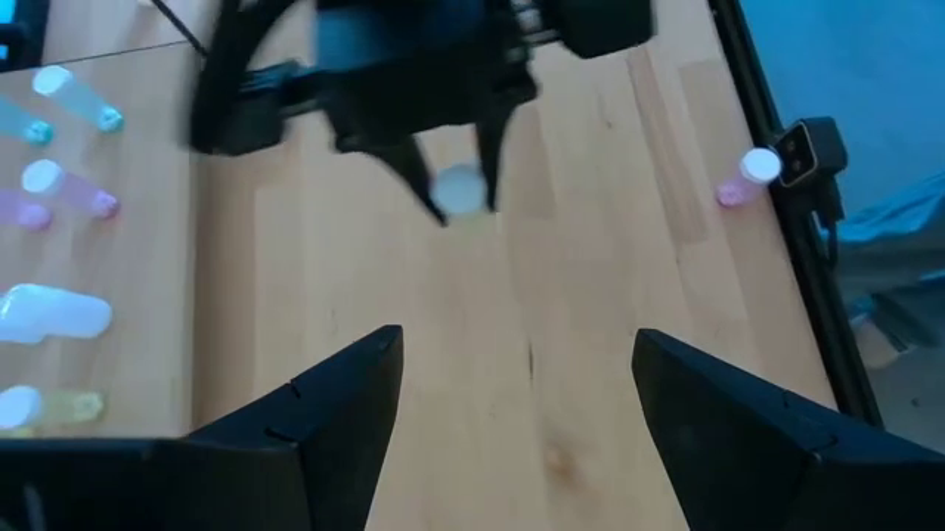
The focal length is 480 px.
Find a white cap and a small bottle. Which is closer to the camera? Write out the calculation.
White cap: at (759, 167), depth ≈ 36.6 cm
Small bottle: at (740, 191), depth ≈ 41.3 cm
Comparison: 36.6 < 41.3
Closer: white cap
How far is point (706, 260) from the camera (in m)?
0.413
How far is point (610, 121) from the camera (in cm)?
45.4
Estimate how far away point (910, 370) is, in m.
1.141
